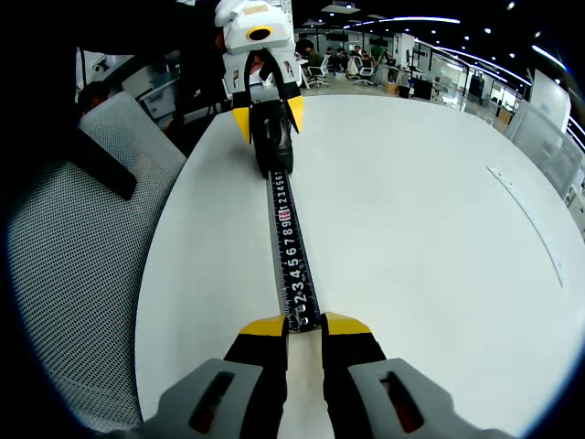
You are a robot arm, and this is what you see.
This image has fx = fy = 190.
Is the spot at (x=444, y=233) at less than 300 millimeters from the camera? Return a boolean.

true

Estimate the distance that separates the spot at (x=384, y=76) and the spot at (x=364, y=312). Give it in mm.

Straight line: 5045 millimeters.

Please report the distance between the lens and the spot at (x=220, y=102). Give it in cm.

I'd say 84 centimeters.

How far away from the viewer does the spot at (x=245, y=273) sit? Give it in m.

0.16 meters or so.

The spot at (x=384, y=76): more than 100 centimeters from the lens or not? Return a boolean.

true

